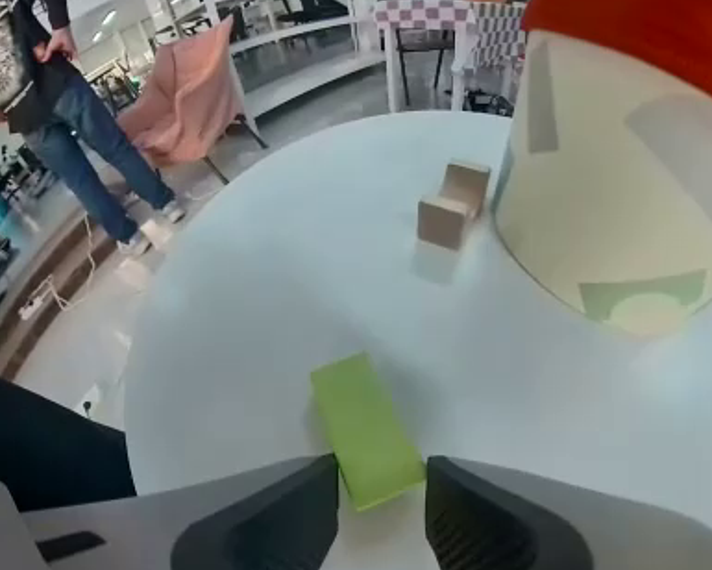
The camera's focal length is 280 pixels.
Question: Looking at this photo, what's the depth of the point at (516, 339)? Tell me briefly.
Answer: Around 12.5 centimeters.

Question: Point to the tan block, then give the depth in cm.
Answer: (448, 204), 14.9 centimeters

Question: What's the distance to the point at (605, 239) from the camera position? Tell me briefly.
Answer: Depth: 9.4 centimeters.

